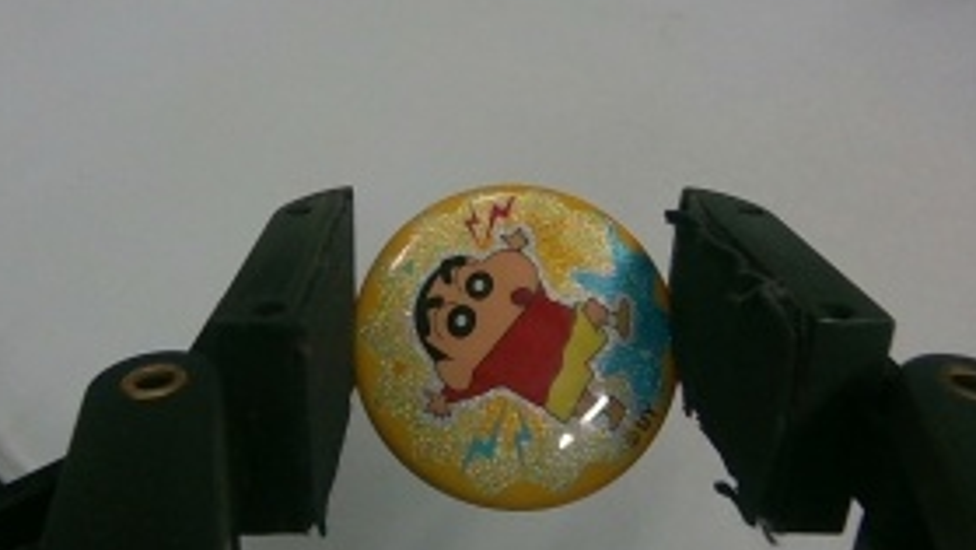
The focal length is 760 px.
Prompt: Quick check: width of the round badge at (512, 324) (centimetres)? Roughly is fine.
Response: About 4 cm

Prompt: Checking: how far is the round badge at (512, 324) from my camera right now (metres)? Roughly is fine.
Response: About 0.09 m

